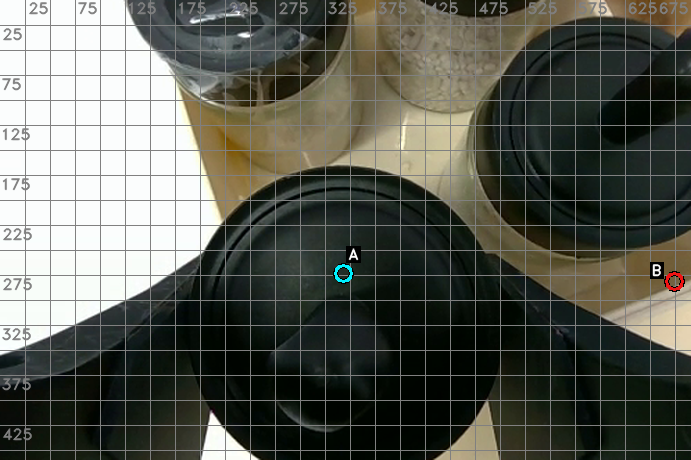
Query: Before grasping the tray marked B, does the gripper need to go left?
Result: no
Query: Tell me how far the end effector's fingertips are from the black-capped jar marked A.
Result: approximately 0.052 meters
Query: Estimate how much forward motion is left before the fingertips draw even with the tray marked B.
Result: approximately 0.010 meters
